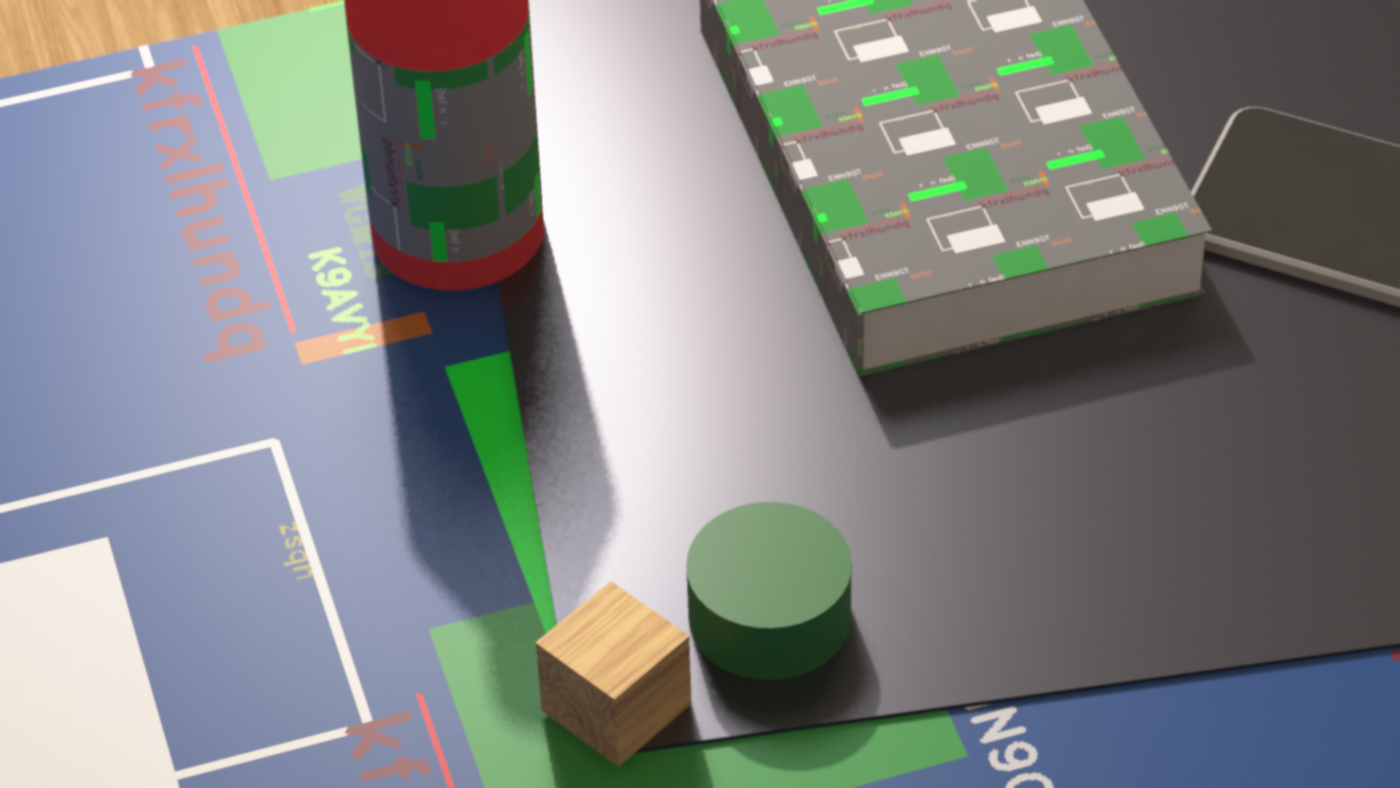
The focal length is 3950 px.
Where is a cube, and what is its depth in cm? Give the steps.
Position in the image: (614, 673)
Edge pixels: (557, 721), (671, 623)
Size in pixels = √((671 − 557)² + (721 − 623)²) = 150 px
Actual size ≈ 5.3 cm
Depth = focal length × actual size / size in pixels = 3950 × 5.3 / 150 = 139.6 cm
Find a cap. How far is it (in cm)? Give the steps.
Position in the image: (769, 590)
Edge pixels: (769, 502), (769, 679)
Size in pixels = 679 − 502 = 177 px
Actual size ≈ 6.2 cm
Depth = focal length × actual size / size in pixels = 3950 × 6.2 / 177 = 138.4 cm
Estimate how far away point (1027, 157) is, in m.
1.467
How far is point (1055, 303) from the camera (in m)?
1.445
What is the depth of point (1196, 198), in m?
1.486
